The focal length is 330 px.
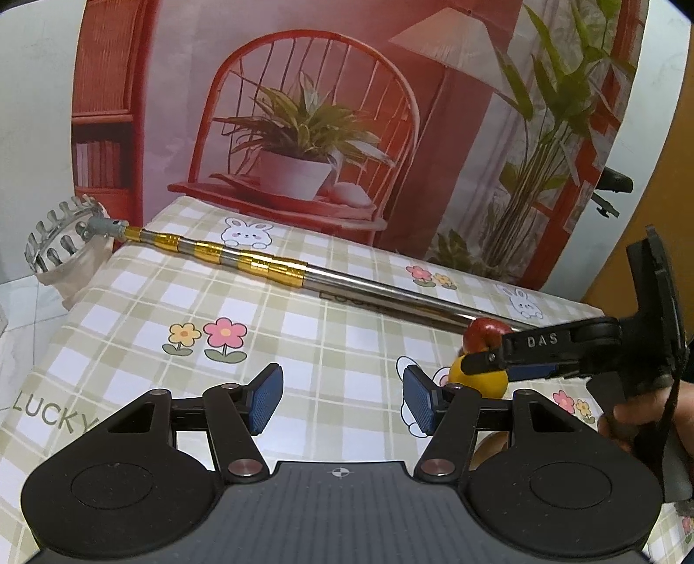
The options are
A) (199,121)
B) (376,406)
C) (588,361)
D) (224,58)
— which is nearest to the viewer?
(588,361)

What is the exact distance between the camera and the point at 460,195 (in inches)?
25.81

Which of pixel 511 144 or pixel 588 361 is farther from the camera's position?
pixel 511 144

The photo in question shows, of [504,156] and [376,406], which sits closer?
[376,406]

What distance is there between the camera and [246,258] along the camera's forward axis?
1.169 feet

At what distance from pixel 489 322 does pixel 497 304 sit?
0.173 m

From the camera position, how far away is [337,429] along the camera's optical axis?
24.1 centimetres

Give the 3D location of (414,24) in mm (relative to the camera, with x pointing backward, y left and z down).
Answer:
(-438, -122, -458)

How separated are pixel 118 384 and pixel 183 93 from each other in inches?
20.53

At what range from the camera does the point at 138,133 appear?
1.635ft

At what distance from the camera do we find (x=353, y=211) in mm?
664

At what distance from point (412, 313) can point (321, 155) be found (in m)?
0.368

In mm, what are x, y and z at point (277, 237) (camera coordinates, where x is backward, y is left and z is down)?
(-453, 99, -64)

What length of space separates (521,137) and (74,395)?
2.656 feet

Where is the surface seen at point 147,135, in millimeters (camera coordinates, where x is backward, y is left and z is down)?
(-506, 389, -292)

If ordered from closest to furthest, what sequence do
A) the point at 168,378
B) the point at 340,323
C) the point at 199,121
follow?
the point at 168,378, the point at 340,323, the point at 199,121

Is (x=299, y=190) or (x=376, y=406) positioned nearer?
(x=376, y=406)

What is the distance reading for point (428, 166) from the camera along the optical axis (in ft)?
2.015

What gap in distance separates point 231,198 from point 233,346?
0.430 m

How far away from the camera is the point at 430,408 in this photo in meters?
0.099

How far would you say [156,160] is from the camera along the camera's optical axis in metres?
0.541

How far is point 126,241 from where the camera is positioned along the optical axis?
350 mm

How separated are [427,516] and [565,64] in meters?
0.801
